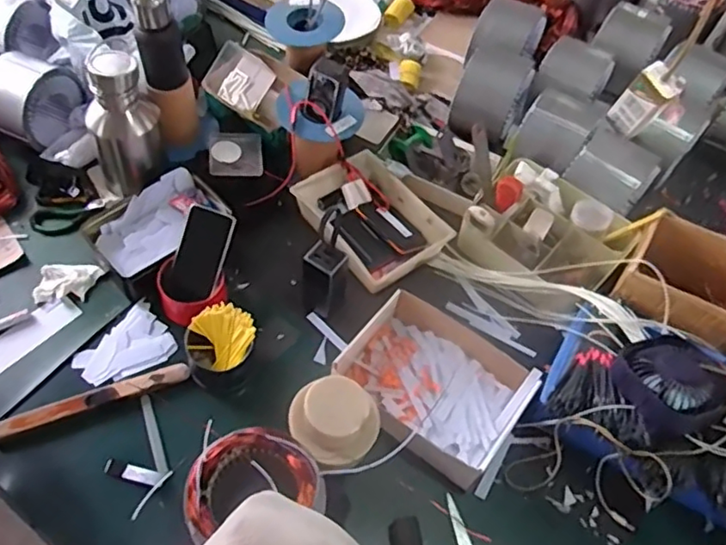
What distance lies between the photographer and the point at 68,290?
3.076ft

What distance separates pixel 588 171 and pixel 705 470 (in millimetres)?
484

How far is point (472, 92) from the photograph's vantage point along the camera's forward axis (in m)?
1.131

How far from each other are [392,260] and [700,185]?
2.079ft

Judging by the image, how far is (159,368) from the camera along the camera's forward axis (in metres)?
0.881

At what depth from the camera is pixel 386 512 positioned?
0.797 m

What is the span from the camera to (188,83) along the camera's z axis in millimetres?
1058

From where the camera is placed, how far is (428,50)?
53.41 inches

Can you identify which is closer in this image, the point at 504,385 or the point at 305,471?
the point at 305,471

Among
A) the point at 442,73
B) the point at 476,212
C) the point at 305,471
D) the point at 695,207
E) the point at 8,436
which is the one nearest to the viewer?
the point at 305,471

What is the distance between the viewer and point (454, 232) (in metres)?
1.038

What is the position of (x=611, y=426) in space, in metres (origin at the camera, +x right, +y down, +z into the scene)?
(0.309, 0.194, 0.787)

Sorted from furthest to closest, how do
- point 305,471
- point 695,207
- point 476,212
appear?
point 695,207 → point 476,212 → point 305,471

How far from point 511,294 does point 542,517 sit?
13.50 inches

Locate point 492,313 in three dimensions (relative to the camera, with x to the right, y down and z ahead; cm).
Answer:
(20.8, 6.8, 100.6)

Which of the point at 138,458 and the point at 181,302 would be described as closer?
the point at 138,458

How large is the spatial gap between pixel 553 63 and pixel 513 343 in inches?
21.02

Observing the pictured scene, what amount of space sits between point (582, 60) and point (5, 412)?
3.759 ft

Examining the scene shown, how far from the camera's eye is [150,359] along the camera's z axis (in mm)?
898

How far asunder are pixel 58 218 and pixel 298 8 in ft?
1.995

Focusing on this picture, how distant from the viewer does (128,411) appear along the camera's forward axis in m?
0.839

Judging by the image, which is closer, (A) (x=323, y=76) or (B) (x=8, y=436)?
(B) (x=8, y=436)

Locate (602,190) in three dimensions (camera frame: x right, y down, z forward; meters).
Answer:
(0.384, -0.131, 1.023)
